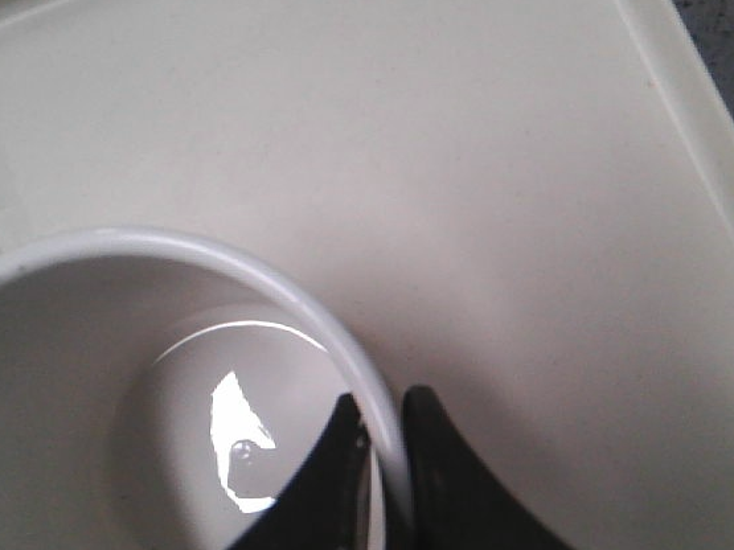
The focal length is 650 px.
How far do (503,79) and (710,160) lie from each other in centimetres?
6.6

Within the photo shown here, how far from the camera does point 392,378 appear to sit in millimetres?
189

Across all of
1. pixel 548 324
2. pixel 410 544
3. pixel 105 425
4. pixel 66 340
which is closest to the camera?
pixel 410 544

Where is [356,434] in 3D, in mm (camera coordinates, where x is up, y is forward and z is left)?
(-24, 98, 2)

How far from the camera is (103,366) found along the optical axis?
15.7cm

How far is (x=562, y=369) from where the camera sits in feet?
0.619

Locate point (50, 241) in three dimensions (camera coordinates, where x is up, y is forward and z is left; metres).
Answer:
(0.006, 0.108, 0.051)

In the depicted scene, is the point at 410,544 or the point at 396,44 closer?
the point at 410,544

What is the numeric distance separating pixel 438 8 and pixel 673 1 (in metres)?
0.074

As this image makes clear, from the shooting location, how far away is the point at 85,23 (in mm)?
202

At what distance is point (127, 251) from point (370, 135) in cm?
10.2

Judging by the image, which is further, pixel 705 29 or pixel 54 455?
pixel 705 29

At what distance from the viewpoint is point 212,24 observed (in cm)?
20.2

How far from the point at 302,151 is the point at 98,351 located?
83mm

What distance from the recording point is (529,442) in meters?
0.187

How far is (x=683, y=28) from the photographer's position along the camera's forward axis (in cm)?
18.9

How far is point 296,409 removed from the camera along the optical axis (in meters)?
0.176

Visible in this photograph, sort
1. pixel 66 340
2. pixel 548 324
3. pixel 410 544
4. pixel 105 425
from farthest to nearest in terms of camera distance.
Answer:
1. pixel 548 324
2. pixel 105 425
3. pixel 66 340
4. pixel 410 544

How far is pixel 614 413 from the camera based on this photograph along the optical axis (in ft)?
0.613

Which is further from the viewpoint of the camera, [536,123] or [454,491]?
[536,123]

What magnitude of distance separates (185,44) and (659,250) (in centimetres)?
15.6

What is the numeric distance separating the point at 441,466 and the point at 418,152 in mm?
126

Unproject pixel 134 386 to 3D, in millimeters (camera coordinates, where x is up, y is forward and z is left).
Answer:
(-29, 173, 61)
